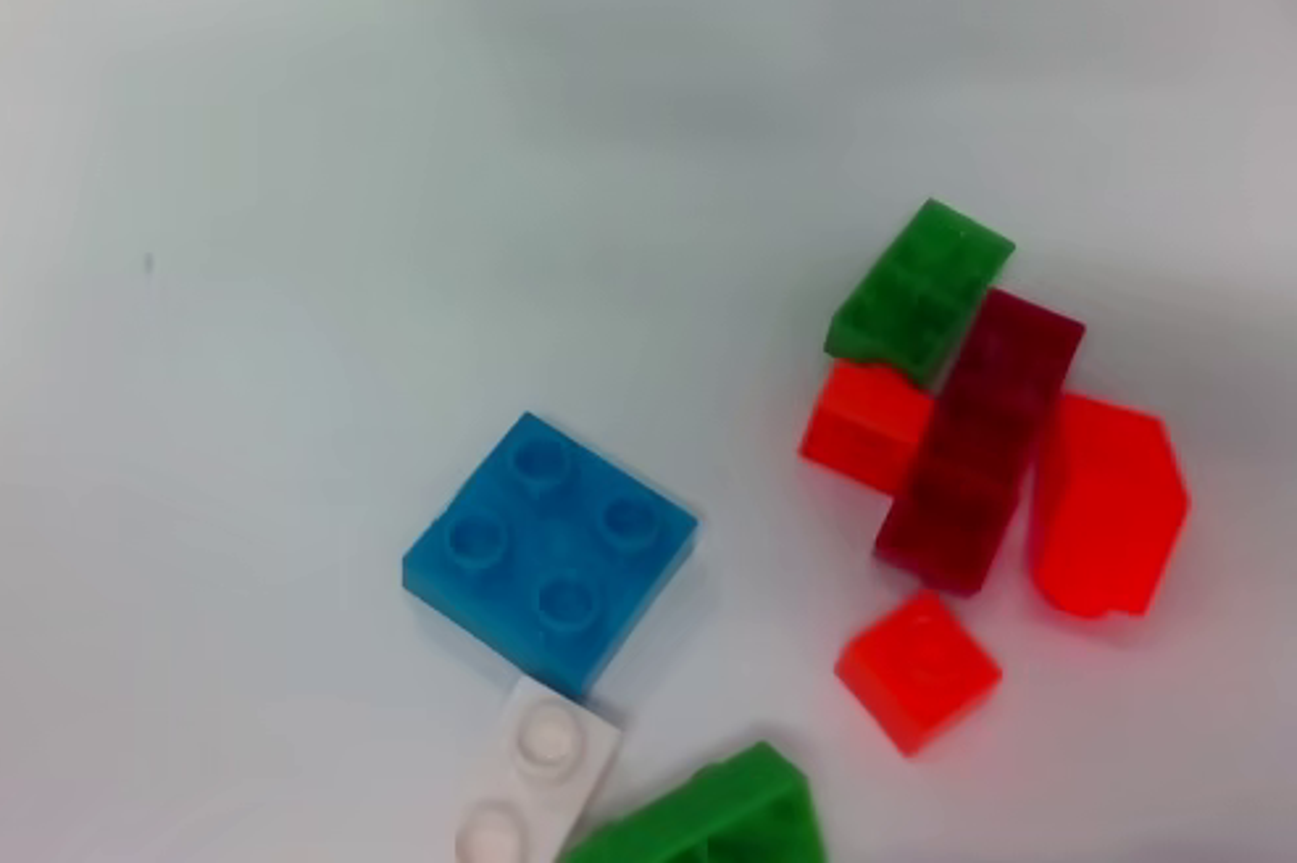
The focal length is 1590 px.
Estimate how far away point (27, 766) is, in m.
0.219
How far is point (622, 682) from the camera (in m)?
0.228
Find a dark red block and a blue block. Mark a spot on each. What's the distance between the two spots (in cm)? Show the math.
Dark red block: pixel (977, 438), depth ~ 23.9 cm
Blue block: pixel (548, 548), depth ~ 23.0 cm
Gap in the image plane ~ 6.6 cm
Depth gap = 23.9 - 23.0 = 0.9 cm
Distance = sqrt(gap in the image plane**2 + depth gap**2) = sqrt(6.6**2 + 0.9**2) = 6.7 cm
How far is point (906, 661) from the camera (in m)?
0.223
